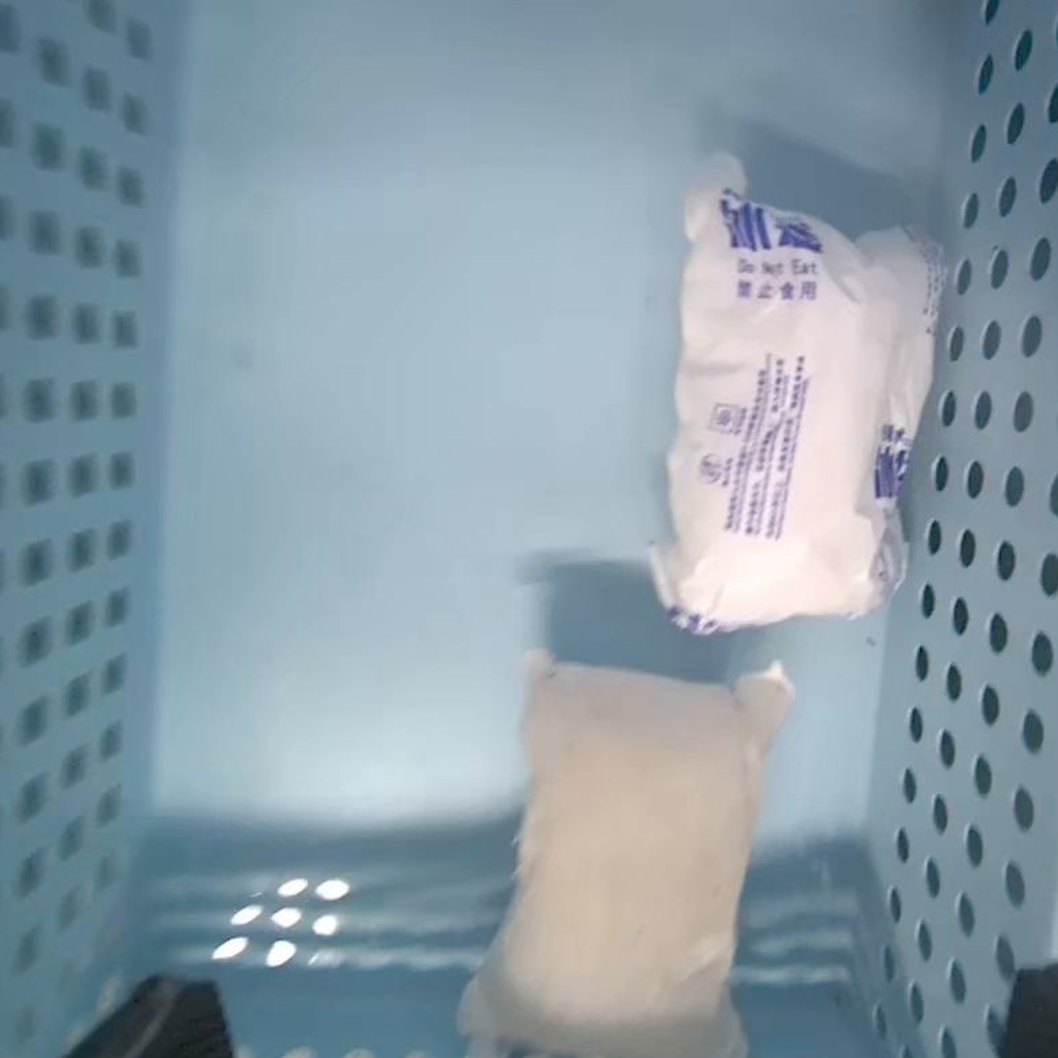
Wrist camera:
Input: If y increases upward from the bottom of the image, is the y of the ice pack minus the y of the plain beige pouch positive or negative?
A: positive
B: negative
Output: A
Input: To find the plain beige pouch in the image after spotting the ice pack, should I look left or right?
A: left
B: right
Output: A
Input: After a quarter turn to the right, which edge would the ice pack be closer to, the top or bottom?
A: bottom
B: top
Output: A
